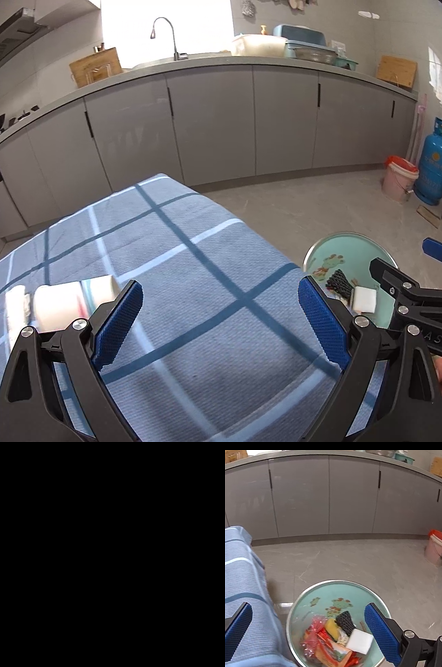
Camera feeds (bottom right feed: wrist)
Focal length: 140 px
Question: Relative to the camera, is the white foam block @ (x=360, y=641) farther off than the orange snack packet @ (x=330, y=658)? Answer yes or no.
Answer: Yes

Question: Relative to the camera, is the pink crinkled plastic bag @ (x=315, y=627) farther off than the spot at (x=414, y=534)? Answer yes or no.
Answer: No

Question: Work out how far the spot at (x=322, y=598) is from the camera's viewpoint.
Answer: 351 mm

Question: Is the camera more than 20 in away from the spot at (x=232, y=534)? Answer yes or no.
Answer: No

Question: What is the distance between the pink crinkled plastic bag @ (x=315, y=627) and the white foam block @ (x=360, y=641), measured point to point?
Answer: 121 mm

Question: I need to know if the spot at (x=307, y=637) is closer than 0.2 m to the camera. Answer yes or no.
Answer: No

